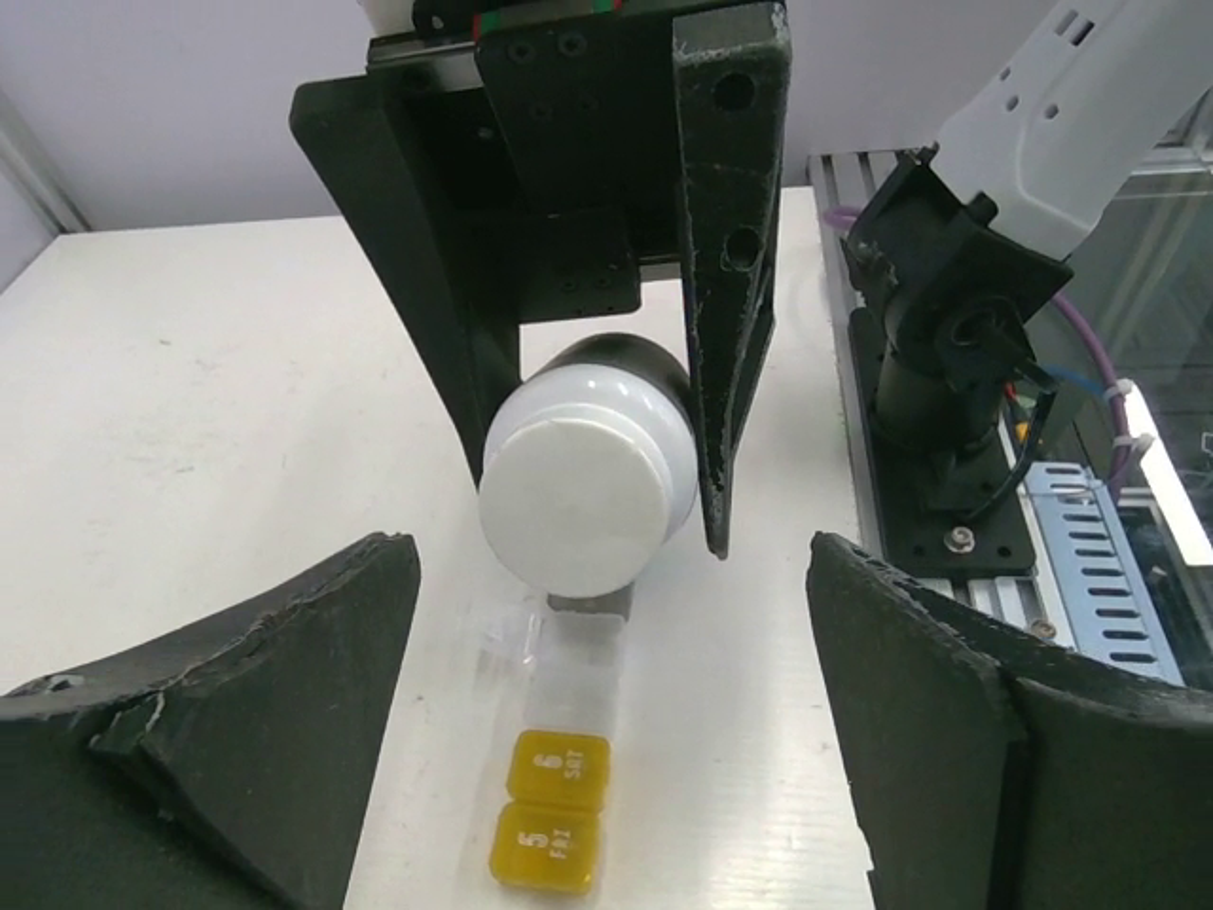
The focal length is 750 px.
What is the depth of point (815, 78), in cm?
57.5
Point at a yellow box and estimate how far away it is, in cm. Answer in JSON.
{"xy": [544, 848], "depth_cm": 28.3}
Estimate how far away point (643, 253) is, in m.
0.21
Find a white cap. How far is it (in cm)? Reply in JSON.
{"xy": [588, 484], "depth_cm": 14.7}
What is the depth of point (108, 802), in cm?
6.2
